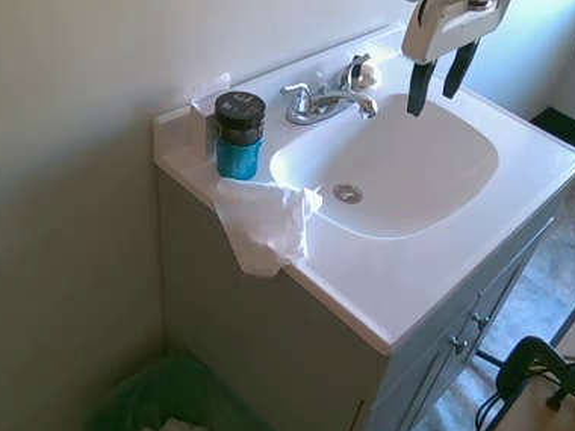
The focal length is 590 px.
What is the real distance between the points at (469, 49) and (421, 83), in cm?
10.1
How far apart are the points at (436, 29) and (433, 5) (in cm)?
2.8
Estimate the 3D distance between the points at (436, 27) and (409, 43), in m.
0.037
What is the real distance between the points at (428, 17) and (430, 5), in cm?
1.4
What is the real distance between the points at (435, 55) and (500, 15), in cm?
15.3
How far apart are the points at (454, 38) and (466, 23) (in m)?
0.026
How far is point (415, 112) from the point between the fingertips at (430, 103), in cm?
4.8
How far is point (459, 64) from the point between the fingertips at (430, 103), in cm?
6.7
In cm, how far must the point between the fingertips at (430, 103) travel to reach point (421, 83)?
7.8
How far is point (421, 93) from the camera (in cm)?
79.6
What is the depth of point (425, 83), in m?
0.783
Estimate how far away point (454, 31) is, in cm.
74.3
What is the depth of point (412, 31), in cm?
71.4
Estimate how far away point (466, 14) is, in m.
0.748
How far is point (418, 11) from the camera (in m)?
0.702
